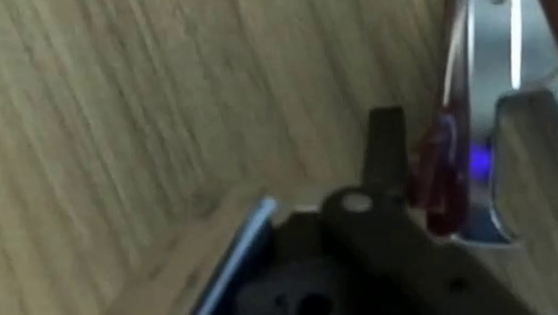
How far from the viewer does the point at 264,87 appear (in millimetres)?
182

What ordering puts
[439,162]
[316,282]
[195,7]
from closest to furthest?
[316,282] < [439,162] < [195,7]

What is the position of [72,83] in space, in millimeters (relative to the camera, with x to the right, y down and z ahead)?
(-48, -18, 198)

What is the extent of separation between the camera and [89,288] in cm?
21.4

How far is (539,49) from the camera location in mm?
145

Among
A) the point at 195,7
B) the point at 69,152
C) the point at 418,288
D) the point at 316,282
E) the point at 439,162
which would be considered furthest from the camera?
the point at 69,152

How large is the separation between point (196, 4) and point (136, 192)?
49 mm

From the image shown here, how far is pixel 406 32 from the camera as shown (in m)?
0.168

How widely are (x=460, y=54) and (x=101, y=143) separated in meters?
0.093

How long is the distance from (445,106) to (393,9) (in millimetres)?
28

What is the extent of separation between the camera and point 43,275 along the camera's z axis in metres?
0.217

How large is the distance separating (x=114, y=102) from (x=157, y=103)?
1.1 centimetres

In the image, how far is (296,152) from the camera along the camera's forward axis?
185 mm

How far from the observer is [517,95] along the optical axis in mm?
148

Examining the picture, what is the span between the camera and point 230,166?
19.1 cm

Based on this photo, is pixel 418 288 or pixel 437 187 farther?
pixel 437 187

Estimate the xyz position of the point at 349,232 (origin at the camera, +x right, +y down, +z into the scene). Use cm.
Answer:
(1.0, 1.1, 11.7)

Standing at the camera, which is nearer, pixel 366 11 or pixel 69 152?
pixel 366 11

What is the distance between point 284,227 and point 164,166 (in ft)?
0.252

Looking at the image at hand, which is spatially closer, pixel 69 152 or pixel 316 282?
pixel 316 282

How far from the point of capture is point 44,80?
200mm

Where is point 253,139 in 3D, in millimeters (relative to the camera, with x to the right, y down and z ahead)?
(-6, -4, 187)

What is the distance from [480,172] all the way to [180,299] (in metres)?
0.073
